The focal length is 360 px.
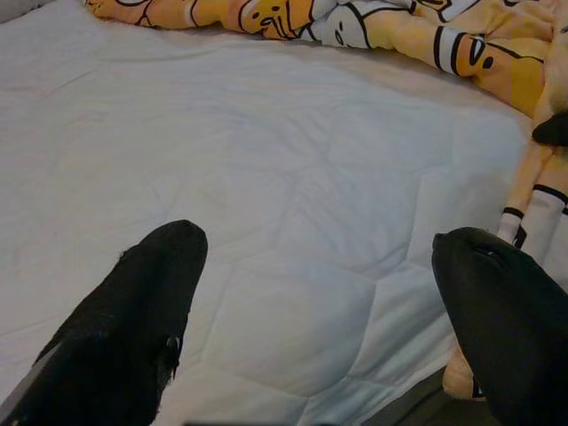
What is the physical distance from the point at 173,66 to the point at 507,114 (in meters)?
0.48

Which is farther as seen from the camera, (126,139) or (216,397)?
(126,139)

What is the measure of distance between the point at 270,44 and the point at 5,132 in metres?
0.42

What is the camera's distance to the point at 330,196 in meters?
0.35

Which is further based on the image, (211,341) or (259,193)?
(259,193)

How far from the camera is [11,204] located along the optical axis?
0.42m

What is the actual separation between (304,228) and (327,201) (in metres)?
0.04

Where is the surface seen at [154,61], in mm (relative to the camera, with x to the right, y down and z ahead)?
(-223, -256, 603)

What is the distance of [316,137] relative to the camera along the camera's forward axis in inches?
15.88

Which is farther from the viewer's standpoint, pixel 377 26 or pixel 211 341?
pixel 377 26

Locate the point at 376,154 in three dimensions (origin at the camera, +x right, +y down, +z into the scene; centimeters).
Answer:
(9.1, -6.1, 37.1)

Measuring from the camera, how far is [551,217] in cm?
31.2

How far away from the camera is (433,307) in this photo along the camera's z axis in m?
0.32

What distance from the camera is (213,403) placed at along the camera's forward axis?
26.5 cm

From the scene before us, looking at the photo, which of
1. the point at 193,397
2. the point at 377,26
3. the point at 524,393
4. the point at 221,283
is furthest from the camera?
the point at 377,26

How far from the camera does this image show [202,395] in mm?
266

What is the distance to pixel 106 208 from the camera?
38.6cm

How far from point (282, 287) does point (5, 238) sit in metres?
0.31

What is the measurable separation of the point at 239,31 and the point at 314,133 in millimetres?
306

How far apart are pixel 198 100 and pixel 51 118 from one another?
235 mm

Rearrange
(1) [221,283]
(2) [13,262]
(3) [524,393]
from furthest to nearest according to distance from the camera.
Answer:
(2) [13,262], (1) [221,283], (3) [524,393]

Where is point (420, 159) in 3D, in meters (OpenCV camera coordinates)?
(0.132, -0.054, 0.360)

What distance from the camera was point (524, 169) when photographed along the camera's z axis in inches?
12.81
